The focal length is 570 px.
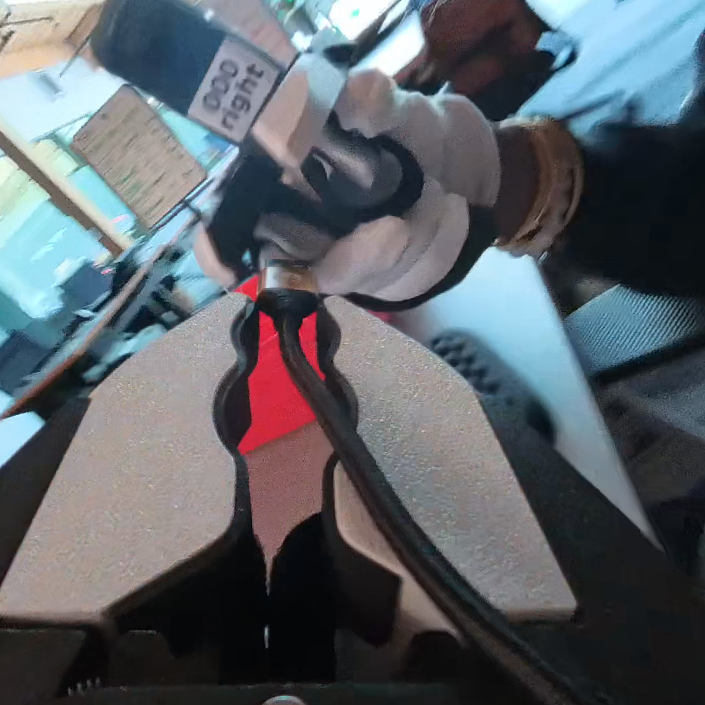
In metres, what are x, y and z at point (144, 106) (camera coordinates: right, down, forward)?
(-0.578, -0.673, 1.478)

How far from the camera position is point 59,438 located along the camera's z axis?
0.269 ft

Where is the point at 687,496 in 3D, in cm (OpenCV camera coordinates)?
(17.1, 7.5, 32.0)

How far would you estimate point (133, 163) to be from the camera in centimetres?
152.5

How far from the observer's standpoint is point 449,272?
0.25 m

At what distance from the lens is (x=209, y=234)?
6.50 inches

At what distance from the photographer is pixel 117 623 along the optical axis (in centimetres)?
6.0

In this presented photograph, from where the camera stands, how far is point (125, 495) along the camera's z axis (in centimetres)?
7.4

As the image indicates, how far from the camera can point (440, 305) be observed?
21.63 inches

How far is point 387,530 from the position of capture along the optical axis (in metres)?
0.07

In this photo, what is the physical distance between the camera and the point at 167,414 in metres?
0.09
